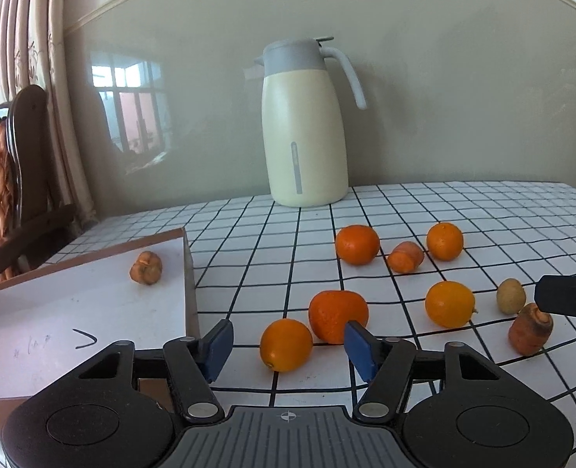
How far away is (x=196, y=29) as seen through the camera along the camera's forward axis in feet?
1.55

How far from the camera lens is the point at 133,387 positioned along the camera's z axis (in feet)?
0.21

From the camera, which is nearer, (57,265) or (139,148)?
(57,265)

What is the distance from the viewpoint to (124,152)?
584mm

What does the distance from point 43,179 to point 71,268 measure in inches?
17.43

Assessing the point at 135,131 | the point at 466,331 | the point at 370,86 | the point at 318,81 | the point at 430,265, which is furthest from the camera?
the point at 135,131

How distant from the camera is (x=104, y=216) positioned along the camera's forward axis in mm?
648

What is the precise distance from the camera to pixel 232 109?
1.757 feet

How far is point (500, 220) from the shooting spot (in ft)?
1.07

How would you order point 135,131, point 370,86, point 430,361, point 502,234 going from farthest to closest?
point 135,131 → point 370,86 → point 502,234 → point 430,361

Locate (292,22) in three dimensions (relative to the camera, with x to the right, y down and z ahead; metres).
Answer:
(0.008, -0.414, 0.459)

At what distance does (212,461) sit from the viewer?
0.04 metres

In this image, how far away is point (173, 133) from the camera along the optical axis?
1.844 ft

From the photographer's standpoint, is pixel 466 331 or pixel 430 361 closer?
pixel 430 361

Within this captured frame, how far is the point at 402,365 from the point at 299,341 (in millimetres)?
93

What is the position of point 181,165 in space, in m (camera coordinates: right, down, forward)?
(-0.228, -0.149, 0.587)

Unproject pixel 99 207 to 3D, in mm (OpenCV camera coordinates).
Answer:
(-488, -77, 639)

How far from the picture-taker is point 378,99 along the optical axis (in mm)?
501

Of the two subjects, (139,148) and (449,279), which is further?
(139,148)

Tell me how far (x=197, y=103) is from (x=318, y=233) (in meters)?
0.39

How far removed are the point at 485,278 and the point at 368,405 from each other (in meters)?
0.23

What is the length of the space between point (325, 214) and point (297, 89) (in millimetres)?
190

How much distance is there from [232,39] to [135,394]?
0.61 meters
